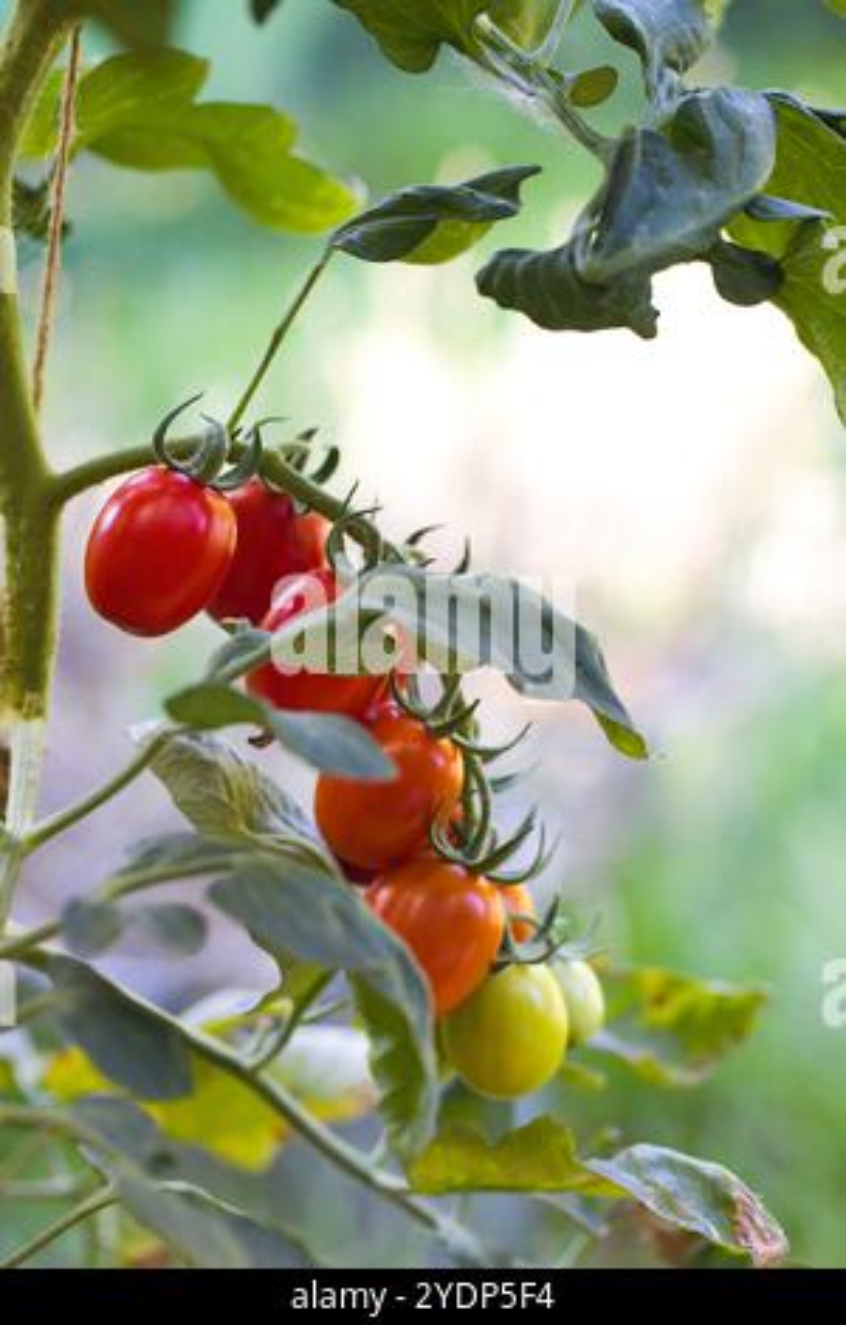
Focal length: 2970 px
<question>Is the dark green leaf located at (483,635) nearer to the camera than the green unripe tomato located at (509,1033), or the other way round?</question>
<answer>the dark green leaf</answer>
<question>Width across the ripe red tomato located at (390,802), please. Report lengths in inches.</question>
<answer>1.3 inches</answer>
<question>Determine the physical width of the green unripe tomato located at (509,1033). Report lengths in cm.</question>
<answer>2.6 centimeters</answer>
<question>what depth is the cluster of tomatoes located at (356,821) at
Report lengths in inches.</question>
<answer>25.1 inches</answer>
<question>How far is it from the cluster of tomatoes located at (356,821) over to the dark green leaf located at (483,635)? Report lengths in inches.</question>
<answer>3.8 inches</answer>
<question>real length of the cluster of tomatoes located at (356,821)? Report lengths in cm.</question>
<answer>15.7 centimeters</answer>
